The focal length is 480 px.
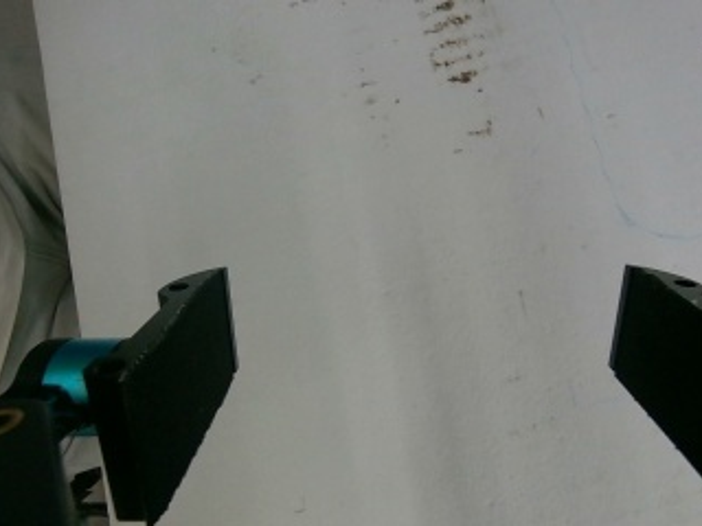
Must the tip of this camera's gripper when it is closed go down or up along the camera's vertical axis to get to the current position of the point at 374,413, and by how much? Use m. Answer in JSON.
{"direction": "down", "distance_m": 0.072}

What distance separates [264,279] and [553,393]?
165mm

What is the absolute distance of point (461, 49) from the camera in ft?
0.887

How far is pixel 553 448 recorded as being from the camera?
0.784 ft

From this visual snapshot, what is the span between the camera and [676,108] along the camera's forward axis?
0.255 metres

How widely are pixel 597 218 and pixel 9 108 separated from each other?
457mm

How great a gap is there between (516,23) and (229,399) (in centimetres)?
26.6

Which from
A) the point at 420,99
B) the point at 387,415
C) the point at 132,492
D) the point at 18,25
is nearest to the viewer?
the point at 132,492

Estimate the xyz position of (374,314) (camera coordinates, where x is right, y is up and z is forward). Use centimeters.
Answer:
(1.3, -2.8, 25.6)

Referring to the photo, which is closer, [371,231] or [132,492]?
[132,492]

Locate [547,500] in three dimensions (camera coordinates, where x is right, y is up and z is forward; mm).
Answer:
(99, -121, 236)

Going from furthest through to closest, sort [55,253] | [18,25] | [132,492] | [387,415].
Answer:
1. [18,25]
2. [55,253]
3. [387,415]
4. [132,492]

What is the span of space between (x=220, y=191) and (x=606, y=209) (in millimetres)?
213

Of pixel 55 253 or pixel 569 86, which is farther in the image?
pixel 55 253

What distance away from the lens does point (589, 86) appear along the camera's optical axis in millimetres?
261

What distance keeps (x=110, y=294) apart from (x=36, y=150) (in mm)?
225

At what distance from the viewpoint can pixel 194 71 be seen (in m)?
0.282

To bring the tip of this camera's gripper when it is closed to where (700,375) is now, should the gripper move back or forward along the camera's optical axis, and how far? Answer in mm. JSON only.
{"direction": "back", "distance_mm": 36}

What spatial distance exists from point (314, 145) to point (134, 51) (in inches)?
4.90

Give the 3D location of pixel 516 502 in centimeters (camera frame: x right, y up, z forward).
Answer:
(8.4, -12.2, 23.7)

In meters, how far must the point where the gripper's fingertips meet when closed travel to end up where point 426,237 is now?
0.150

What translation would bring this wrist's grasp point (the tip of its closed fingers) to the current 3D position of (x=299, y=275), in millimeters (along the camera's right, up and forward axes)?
(-42, 0, 150)

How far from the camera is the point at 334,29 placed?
278 mm

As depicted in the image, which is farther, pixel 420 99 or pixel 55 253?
pixel 55 253

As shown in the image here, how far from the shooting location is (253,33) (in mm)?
282

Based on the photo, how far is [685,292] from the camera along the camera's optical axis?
8.1 centimetres

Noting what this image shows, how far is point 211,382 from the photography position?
9.2cm
